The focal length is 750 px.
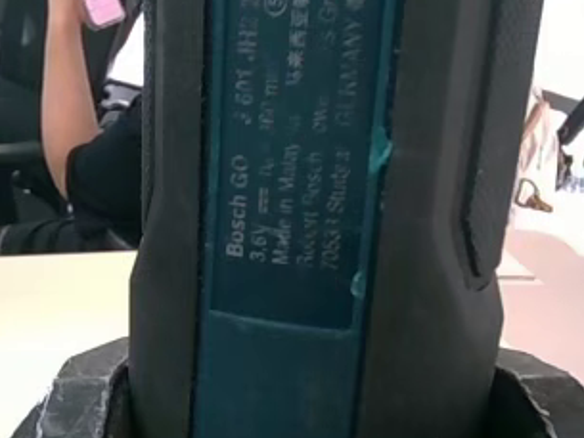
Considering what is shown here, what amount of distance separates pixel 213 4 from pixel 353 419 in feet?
0.12

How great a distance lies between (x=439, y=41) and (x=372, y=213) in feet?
0.04

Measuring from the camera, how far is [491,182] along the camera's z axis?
64 mm

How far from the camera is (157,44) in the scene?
0.206 ft

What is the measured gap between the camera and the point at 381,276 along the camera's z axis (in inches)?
2.37

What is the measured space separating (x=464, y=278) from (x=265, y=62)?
2.4 cm

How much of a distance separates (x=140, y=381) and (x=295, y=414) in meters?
0.02

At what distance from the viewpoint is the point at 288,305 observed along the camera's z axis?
0.201 ft

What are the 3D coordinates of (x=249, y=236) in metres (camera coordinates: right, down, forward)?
(-0.003, 0.001, 0.061)

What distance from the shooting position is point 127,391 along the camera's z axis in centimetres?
7.3

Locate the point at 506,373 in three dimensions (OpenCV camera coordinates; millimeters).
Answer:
(22, 15, 75)

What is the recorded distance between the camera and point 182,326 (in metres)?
0.06

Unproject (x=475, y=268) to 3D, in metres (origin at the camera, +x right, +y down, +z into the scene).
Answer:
(0.016, 0.004, 0.065)

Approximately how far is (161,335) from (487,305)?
29 millimetres

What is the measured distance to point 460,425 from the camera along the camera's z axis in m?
0.07

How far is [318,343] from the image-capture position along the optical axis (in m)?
0.06

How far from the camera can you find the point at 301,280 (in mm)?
61
